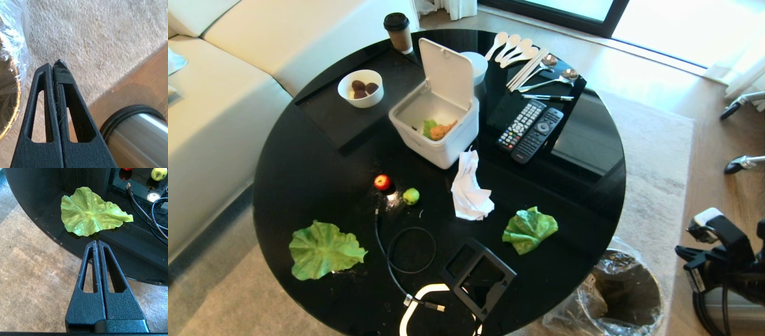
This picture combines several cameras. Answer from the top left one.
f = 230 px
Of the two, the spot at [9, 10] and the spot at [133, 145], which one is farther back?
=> the spot at [133, 145]
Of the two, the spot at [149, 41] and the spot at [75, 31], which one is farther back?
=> the spot at [149, 41]
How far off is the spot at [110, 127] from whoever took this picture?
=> around 0.669 metres
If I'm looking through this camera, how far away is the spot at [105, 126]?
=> around 0.672 metres
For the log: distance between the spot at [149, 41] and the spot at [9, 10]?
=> around 0.493 metres
